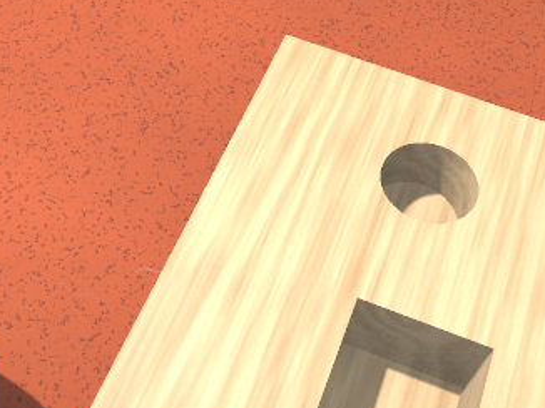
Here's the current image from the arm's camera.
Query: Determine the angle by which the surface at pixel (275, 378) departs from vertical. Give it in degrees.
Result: 90
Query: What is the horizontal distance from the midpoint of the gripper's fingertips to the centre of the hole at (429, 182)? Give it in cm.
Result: 8
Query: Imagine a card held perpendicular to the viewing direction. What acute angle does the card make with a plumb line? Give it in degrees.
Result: 54
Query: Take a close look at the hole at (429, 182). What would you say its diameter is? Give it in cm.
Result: 2
